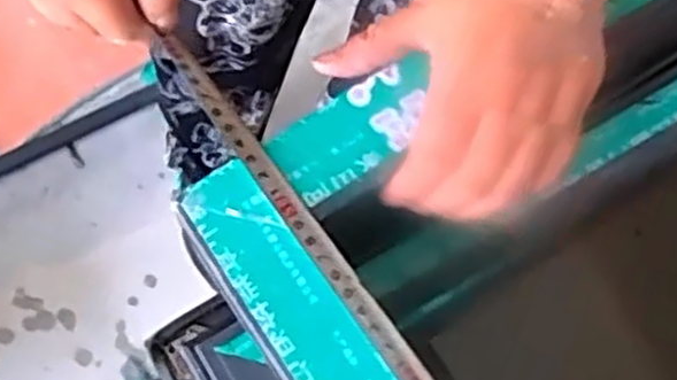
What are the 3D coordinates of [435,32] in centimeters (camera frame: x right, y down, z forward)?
(4.4, -7.4, 43.1)

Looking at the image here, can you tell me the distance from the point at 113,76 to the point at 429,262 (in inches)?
35.97

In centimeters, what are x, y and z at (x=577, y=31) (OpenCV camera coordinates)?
(11.0, -7.4, 43.6)

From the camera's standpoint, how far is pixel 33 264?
1205mm

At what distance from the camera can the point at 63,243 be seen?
1.216 m

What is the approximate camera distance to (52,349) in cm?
117.0

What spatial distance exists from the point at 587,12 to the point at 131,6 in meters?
0.217

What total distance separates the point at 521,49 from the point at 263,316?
0.562 ft

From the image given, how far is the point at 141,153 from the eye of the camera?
4.105 ft

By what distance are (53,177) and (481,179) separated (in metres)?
0.935

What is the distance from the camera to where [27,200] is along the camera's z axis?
4.024ft

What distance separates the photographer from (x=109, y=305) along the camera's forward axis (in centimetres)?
118.9

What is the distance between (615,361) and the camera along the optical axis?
133.9cm

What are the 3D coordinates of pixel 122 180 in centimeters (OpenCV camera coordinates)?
(-31.4, -1.4, 124.3)

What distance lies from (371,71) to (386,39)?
0.017 m

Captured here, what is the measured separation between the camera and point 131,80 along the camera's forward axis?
129.1cm

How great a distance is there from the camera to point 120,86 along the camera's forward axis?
1.284 m
